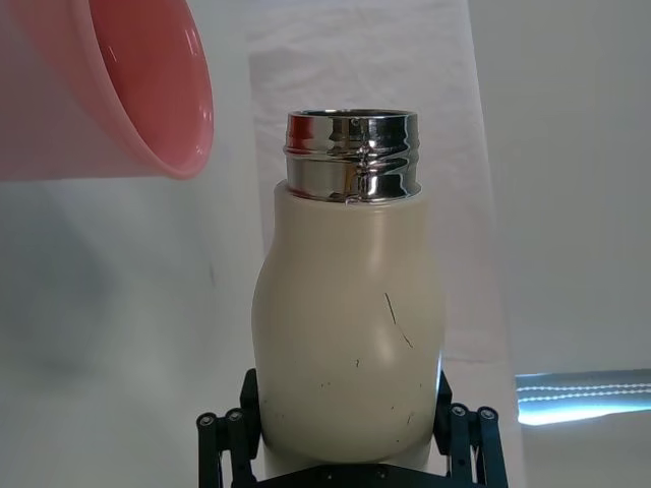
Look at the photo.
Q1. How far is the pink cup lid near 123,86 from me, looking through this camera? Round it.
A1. Approximately 14 cm.

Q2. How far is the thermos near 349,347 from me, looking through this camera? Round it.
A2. Approximately 12 cm.

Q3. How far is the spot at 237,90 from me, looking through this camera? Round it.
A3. Approximately 46 cm.

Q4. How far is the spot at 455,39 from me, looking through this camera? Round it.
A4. Approximately 56 cm.

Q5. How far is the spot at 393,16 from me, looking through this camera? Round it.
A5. Approximately 57 cm.

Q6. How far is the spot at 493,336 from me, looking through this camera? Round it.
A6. Approximately 52 cm.

